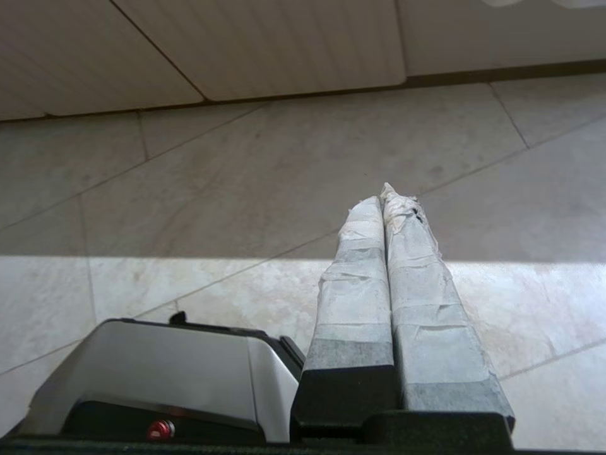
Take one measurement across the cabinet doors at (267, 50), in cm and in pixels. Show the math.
Actual size ≈ 42.4 cm
Opposite edges: (161, 50), (401, 50)
Apparent size = 401 - 161 = 240 px
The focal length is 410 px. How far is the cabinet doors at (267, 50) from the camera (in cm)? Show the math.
Distance = focal length · actual size / apparent size = 410 · 42.4 / 240 = 72.4 cm
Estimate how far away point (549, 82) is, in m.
0.768
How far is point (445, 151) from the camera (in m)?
0.772
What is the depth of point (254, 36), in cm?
67.7
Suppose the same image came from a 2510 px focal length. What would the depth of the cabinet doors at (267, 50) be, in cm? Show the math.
Distance = focal length · actual size / apparent size = 2510 · 42.4 / 240 = 443.4 cm
